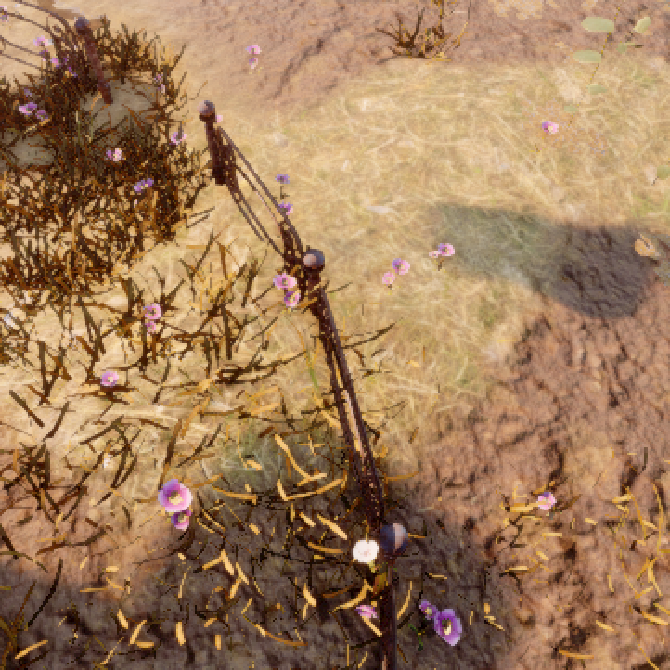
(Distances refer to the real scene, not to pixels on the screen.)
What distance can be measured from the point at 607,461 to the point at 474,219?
2461mm

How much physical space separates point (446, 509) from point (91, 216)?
413 cm

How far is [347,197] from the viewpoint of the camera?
5.77m

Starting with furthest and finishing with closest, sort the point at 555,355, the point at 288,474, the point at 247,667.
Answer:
the point at 555,355 > the point at 288,474 > the point at 247,667

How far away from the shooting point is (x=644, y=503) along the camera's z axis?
447 cm

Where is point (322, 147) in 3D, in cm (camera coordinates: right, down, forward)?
(-13, -200, 623)

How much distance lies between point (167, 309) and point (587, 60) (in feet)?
15.0

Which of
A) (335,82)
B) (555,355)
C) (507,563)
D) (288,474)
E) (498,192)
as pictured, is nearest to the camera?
(288,474)

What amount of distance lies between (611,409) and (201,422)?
330 cm

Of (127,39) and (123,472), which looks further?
(127,39)

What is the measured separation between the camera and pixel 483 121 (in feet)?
21.3

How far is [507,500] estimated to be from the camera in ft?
15.0

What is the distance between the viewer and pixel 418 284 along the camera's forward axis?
519 cm

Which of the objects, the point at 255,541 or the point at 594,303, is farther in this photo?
the point at 594,303

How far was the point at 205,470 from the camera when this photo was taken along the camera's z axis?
388cm

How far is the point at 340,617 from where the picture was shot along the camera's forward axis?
3.80 metres

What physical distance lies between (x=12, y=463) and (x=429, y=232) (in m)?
3.86

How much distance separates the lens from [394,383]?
188 inches

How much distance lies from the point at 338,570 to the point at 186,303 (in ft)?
7.56

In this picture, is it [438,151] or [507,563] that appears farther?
[438,151]

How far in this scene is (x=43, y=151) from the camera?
5.96 m

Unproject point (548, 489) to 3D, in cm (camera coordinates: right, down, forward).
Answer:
(156, 112, 439)

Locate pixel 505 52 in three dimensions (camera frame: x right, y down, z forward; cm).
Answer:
(213, -352, 725)
